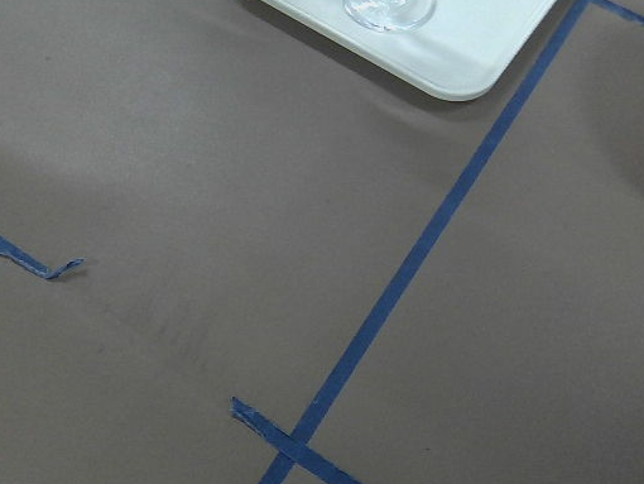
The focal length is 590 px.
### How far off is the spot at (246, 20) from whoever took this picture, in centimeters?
The depth is 43.3 centimeters.

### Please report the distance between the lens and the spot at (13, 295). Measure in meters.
About 0.333 meters from the camera.

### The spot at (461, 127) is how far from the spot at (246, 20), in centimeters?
Around 17.3 centimeters.

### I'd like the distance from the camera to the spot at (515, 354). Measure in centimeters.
About 32.6 centimeters.

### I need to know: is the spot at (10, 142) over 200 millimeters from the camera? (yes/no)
yes

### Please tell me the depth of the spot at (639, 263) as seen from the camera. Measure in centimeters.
About 35.4 centimeters from the camera.

